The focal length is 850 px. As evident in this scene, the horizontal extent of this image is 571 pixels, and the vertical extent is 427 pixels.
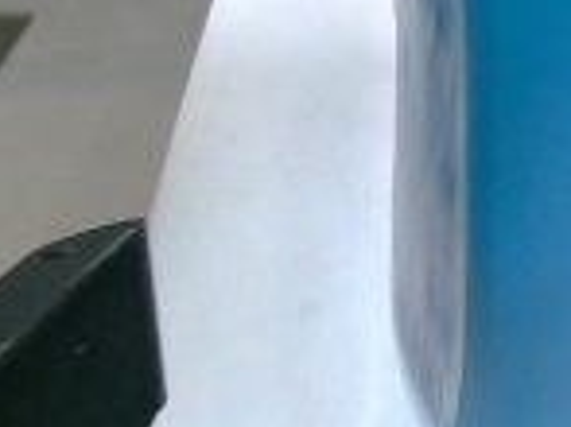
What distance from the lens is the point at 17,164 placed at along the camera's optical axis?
1.459 m

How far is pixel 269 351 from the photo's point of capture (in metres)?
0.267

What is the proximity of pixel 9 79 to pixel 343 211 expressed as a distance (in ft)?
4.784

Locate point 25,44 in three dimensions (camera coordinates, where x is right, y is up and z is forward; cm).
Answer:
(-48.7, 32.6, 173.6)

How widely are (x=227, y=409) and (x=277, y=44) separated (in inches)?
7.78

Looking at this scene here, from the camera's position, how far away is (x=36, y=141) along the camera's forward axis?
1.496 meters

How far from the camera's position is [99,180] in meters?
1.405

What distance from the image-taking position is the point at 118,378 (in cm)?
9.1

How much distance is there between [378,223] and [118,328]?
219 mm

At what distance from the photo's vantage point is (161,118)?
151.4cm

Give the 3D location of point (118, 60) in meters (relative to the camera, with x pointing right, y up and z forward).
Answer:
(-0.303, 0.289, 1.669)

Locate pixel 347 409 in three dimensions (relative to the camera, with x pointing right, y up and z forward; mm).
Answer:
(19, -57, 248)

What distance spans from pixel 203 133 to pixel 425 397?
0.521ft

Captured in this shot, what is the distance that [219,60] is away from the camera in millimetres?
392

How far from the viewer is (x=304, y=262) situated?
29.4cm

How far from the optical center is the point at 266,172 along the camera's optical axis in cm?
33.1
